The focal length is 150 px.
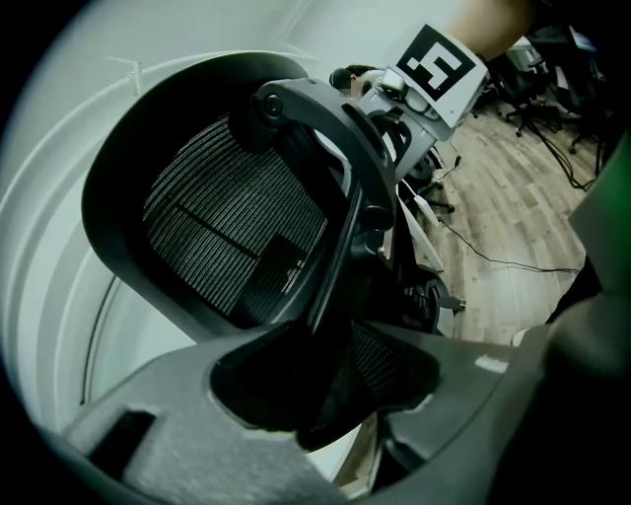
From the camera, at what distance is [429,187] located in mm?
1204
